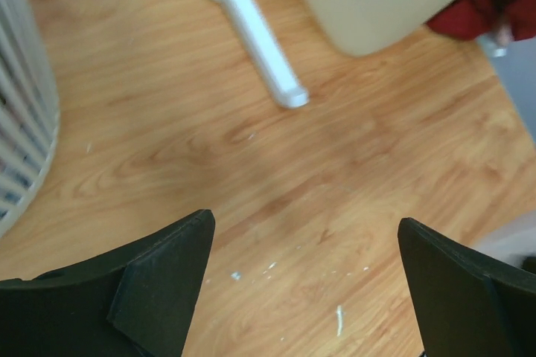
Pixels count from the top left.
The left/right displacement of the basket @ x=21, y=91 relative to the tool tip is 16.4 centimeters left.
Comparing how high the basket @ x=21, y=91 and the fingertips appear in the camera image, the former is higher.
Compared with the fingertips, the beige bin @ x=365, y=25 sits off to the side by 6.9 centimeters right.
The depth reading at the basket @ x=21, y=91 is 18.2 centimeters.
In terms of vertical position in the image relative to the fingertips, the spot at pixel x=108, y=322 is further down.
